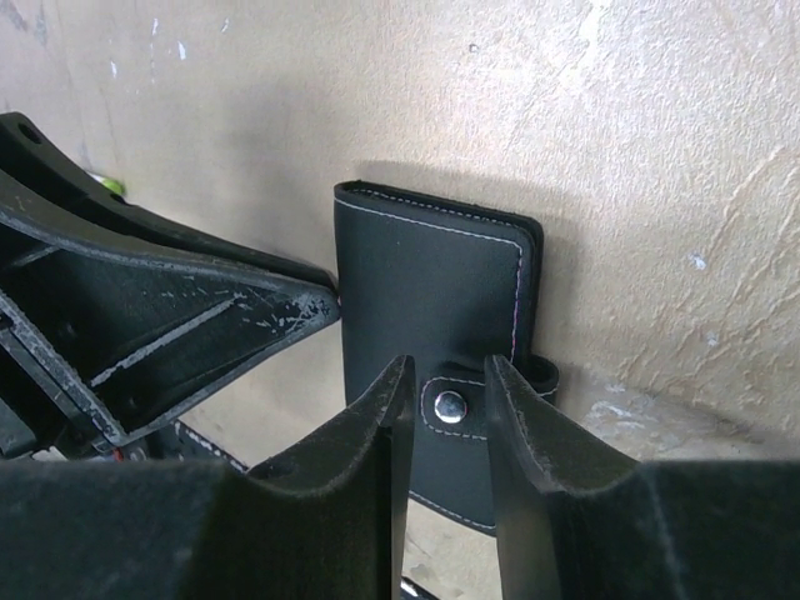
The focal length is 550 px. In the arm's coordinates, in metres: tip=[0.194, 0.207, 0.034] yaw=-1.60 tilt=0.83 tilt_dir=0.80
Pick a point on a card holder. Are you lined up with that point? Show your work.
Card holder: pixel (434, 288)
Where the gripper would land if it went straight down: (472, 351)
Error right in the picture ~ -0.014 m
Error up in the picture ~ 0.018 m
Picture right, in the arm's axes = (cos(yaw), sin(yaw)) = (cos(-1.60), sin(-1.60)) = (-0.029, -1.000)
Picture up, in the arm's axes = (-sin(yaw), cos(yaw)) = (1.000, -0.029)
Move = error right * picture right + error up * picture up = -0.014 * (-0.029, -1.000) + 0.018 * (1.000, -0.029) = (0.018, 0.013) m
Target = tip + move = (0.194, 0.207) + (0.018, 0.013) = (0.212, 0.220) m
Length of the move = sqrt(0.018**2 + 0.013**2) = 0.022 m
Lined up (within 0.02 m)? 0.022 >= 0.02, so no
